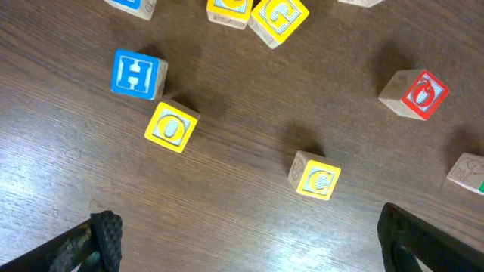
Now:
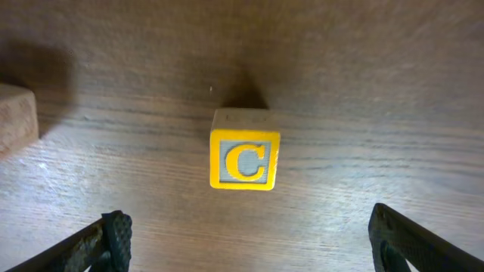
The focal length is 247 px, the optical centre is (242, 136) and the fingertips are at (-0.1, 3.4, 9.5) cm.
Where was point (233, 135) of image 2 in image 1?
[319, 165]
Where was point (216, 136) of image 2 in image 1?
[311, 164]
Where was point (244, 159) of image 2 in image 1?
[320, 179]
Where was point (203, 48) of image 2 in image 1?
[303, 117]
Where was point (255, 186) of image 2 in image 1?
[320, 196]
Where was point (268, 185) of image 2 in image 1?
[326, 197]
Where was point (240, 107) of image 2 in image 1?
[312, 153]
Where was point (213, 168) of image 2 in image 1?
[302, 180]
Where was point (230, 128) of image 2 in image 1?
[317, 161]
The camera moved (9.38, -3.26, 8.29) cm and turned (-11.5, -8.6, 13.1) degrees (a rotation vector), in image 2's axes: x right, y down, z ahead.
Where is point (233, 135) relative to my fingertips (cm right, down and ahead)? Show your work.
Same point in image 1: (319, 165)
Lens distortion: small
With the camera's turn undone = (319, 165) rotated by (11.5, 8.6, -13.1) degrees = (361, 92)
Parallax in x = 361 − 233 = 128 px
Pixels from centre = 361 − 242 = 119 px
Depth = (focal length × move right − pixels from centre × move ahead) / parallax = (247 × 9.38 − 119 × 8.29) / 128 = (2316.86 − 986.51) / 128 = 1330.35 / 128 = 10.4 cm
Right of the camera = (x − centre x) × depth / focal length = (233 − 242) × 10.4 / 247 = -0.4 cm
Down from the camera = (y − centre y) × depth / focal length = (135 − 136) × 10.4 / 247 = 0.0 cm
From the fingertips = (right, down, depth) − fingertips = (-0.4, 0.0, 10.4) − (-0.1, 3.4, 9.5) = (-0.3, -3.4, 0.9) cm
If I closed now, would that point be between the fingertips? no
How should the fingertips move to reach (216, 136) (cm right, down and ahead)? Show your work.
Same point in image 1: (311, 164)
Lens distortion: small
With the camera's turn undone = (311, 164) rotated by (11.5, 8.6, -13.1) degrees = (352, 93)
Parallax in x = 352 − 216 = 136 px
Pixels from centre = 352 − 242 = 110 px
Depth = (focal length × move right − pixels from centre × move ahead) / parallax = (247 × 9.38 − 110 × 8.29) / 136 = (2316.86 − 911.9) / 136 = 1404.96 / 136 = 10.3 cm
Right of the camera = (x − centre x) × depth / focal length = (216 − 242) × 10.3 / 247 = -1.1 cm
Down from the camera = (y − centre y) × depth / focal length = (136 − 136) × 10.3 / 247 = 0.0 cm
From the fingertips = (right, down, depth) − fingertips = (-1.1, 0.0, 10.3) − (-0.1, 3.4, 9.5) = (-1.0, -3.4, 0.8) cm
If I closed now, would that point be between the fingertips? no
